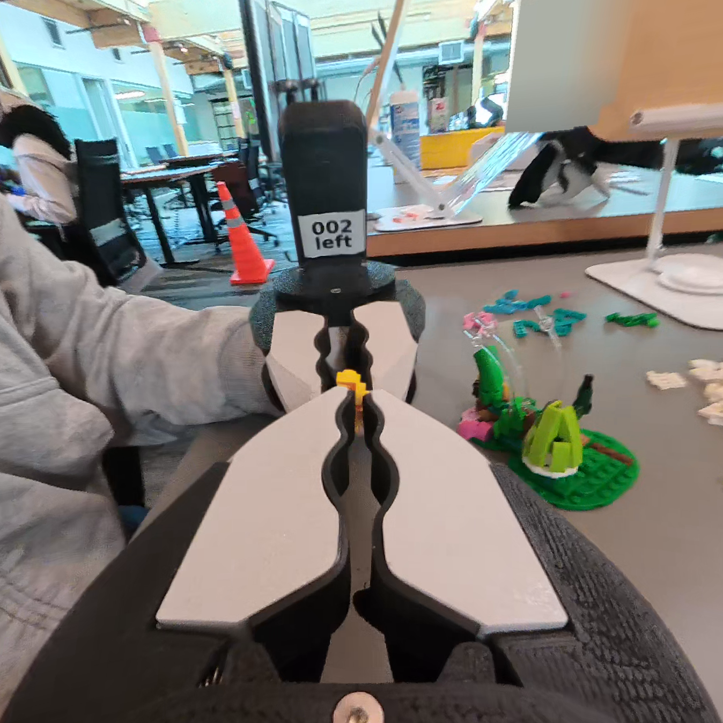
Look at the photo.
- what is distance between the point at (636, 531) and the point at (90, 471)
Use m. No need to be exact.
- Roughly 0.36 m.
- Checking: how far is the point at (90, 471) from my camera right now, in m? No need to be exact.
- Roughly 0.32 m.
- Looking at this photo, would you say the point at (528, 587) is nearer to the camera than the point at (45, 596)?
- Yes.
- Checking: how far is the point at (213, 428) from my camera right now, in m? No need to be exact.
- Roughly 0.34 m.
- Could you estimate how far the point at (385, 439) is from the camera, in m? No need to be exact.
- Roughly 0.10 m.
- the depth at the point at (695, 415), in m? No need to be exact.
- Roughly 0.29 m.
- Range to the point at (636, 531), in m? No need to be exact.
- Roughly 0.21 m.
